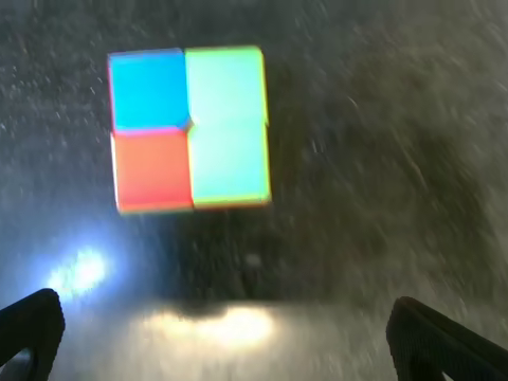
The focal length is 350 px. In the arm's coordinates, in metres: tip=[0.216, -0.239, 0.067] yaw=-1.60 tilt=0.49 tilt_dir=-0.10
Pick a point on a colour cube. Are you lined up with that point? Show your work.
Colour cube: at (188, 96)
Spot straight below the gripper: (222, 259)
Error right in the image ≈ -0.014 m
Error up in the image ≈ 0.061 m
Image right, in the arm's axes = (cos(yaw), sin(yaw)) = (cos(-1.60), sin(-1.60)) = (-0.029, -1.000)
Image up, in the arm's axes = (-sin(yaw), cos(yaw)) = (1.000, -0.029)
Move = error right · image right + error up · image up = -0.014 · (-0.029, -1.000) + 0.061 · (1.000, -0.029) = (0.061, 0.012) m
New position = tip + move = (0.216, -0.239) + (0.061, 0.012) = (0.277, -0.227) m
Distance to move = √(0.061² + 0.012²) = 0.062 m
Lined up (within 0.02 m)? 0.062 ≥ 0.02, so no
